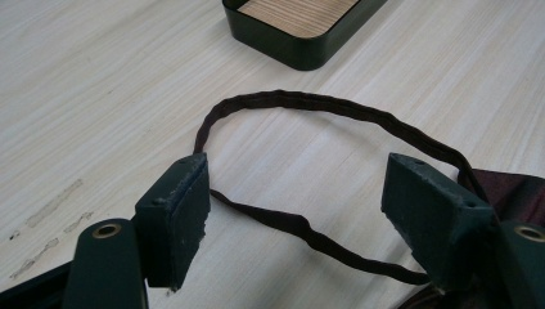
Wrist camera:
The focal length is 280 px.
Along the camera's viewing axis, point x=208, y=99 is 211mm out.
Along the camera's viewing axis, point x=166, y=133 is 199mm out.
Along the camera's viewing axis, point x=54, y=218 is 173mm out.
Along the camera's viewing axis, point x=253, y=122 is 196mm out.
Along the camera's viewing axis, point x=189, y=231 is 81mm out.
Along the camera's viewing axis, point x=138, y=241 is 66mm out.
